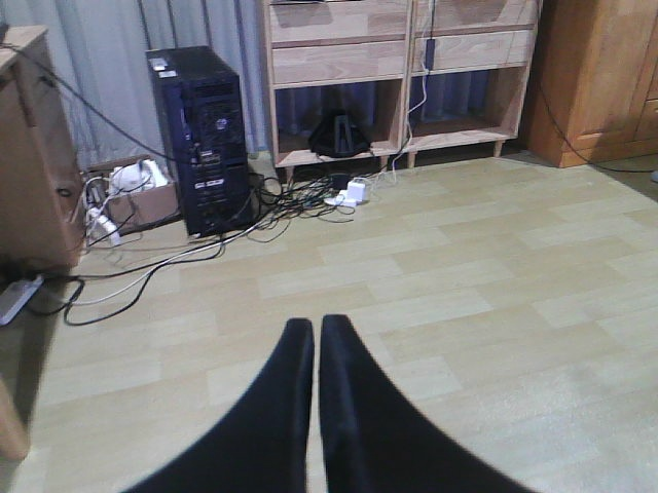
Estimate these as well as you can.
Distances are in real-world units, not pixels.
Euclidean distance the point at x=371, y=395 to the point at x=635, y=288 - 1.79 m.
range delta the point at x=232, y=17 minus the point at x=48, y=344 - 0.82 m.
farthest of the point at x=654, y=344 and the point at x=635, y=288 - The point at x=635, y=288.
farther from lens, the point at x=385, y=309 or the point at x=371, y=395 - The point at x=385, y=309.
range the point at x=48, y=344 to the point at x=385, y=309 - 0.96 m.
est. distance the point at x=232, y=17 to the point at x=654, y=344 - 1.98 m.
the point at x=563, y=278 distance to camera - 1.63 m.
